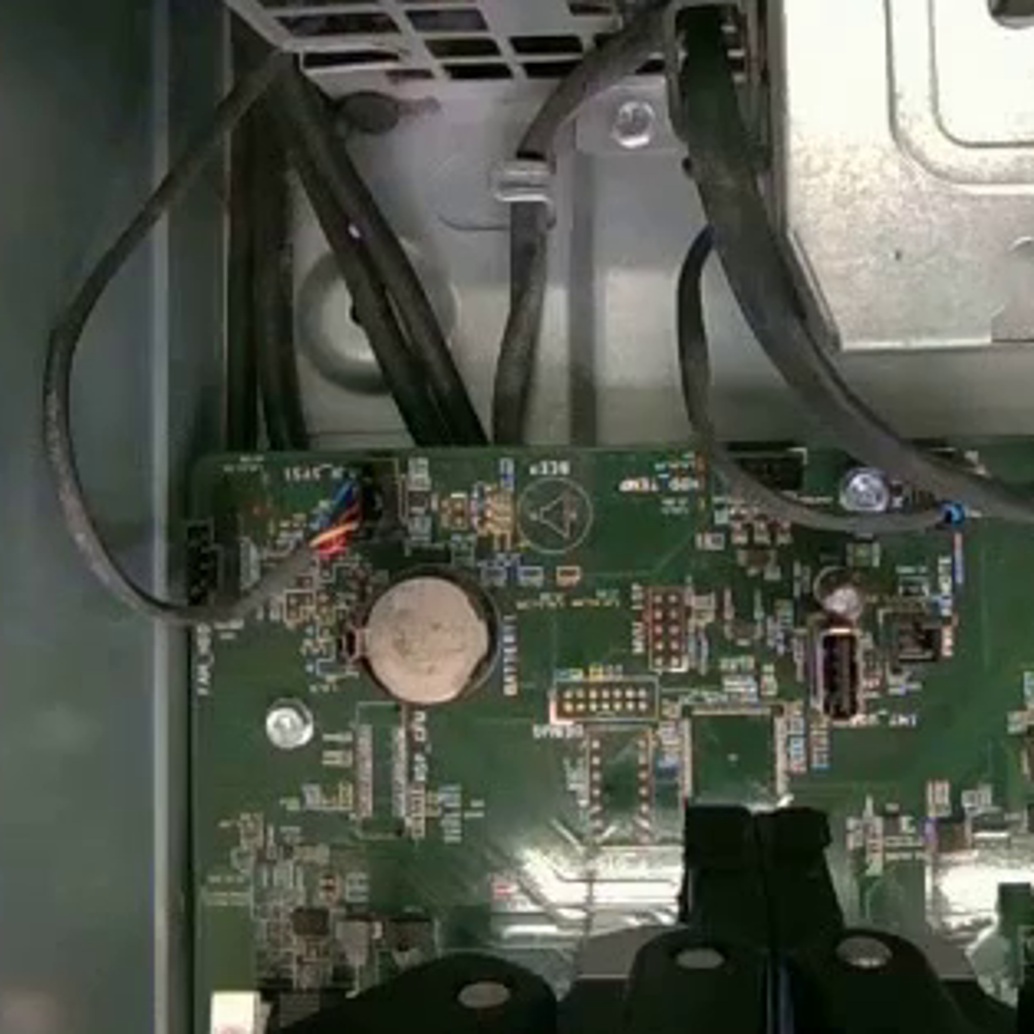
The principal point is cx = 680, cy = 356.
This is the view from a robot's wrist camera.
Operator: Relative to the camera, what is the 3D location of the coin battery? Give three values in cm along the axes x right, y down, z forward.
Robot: (-4.0, 4.3, 20.7)
